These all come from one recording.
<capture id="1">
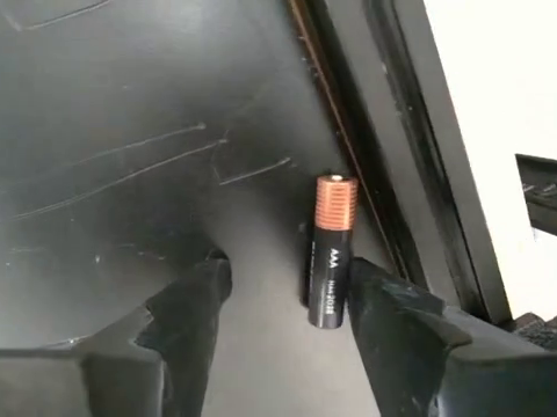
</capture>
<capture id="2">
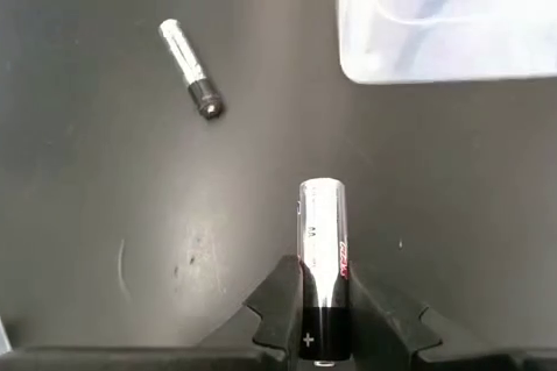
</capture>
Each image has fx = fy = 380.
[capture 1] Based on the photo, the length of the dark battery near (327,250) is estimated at 0.042 m.
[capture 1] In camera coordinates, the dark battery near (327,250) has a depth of 0.099 m.
